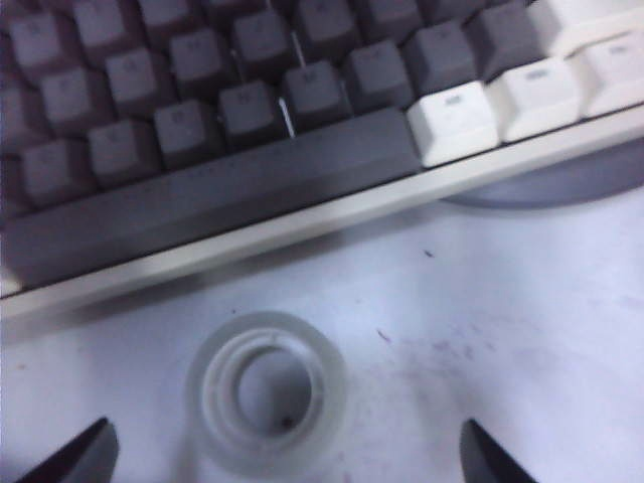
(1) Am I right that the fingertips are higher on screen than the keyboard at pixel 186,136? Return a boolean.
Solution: false
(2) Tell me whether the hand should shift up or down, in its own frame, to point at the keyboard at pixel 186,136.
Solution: up
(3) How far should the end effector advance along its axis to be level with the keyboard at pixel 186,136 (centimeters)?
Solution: 5.8 cm
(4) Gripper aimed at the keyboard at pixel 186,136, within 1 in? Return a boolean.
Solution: false
